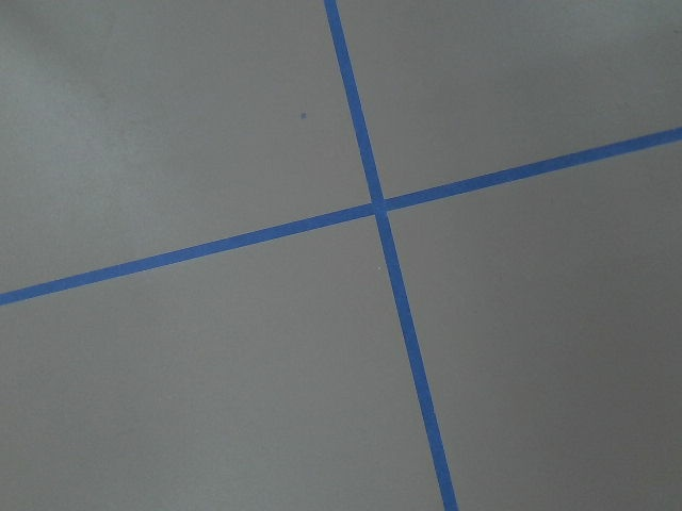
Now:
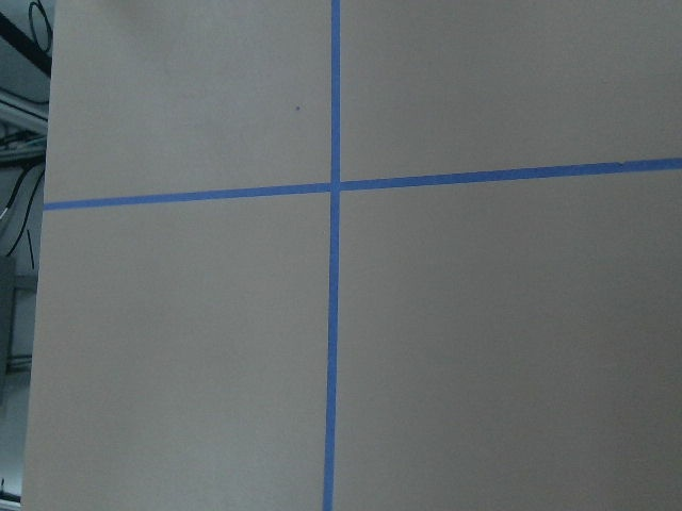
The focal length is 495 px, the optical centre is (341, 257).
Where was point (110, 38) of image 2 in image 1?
out of view
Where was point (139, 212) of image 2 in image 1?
[98, 292]
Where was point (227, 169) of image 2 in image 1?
[221, 210]
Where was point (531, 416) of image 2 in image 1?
out of view
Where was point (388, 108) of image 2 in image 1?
[425, 98]
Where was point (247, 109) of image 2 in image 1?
[232, 126]
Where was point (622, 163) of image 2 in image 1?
out of view
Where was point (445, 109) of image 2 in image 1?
[499, 89]
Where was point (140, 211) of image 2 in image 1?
[99, 290]
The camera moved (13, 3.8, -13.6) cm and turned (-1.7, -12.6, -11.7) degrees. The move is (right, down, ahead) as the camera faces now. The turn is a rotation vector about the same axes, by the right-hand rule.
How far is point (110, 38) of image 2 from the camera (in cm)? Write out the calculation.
In image 1: out of view, so can't triangulate
Depth: about 62.2 cm
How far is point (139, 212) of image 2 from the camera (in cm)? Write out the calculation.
In image 1: (98, 292)
Lens distortion: small
Corrected for the turn = (98, 292) rotated by (1.7, 12.6, 11.7) degrees = (221, 240)
Disparity in x = 221 - 139 = 82 px
Pixels from centre = 221 - 341 = -120 px
Depth = (focal length * move right - pixels from centre * move ahead) / disparity = (495 * 13 - (-120) * (-13.6)) / 82 = (6435 - 1632) / 82 = 4803 / 82 = 58.6 cm
